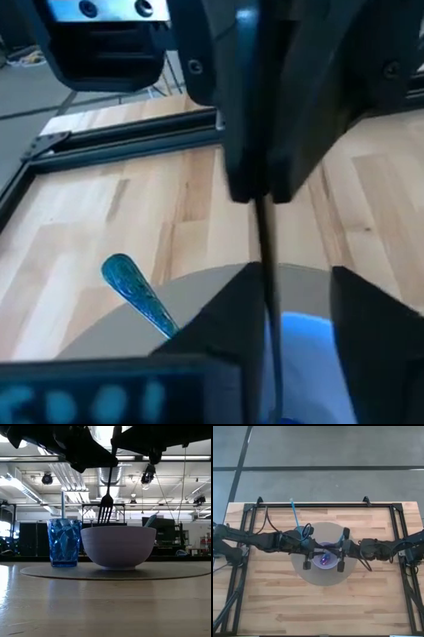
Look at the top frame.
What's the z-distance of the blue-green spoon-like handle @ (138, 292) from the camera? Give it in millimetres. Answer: The blue-green spoon-like handle @ (138, 292) is at a depth of 247mm.
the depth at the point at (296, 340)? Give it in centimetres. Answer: Measured from the camera, the point at (296, 340) is 25.3cm away.
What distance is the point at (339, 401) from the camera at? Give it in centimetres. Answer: The range from the camera to the point at (339, 401) is 24.7cm.
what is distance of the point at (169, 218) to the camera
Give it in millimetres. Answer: The point at (169, 218) sits 465mm from the camera.
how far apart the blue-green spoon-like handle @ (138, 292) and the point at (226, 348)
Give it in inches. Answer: The distance from the blue-green spoon-like handle @ (138, 292) to the point at (226, 348) is 7.6in.
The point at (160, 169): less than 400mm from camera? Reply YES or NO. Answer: NO
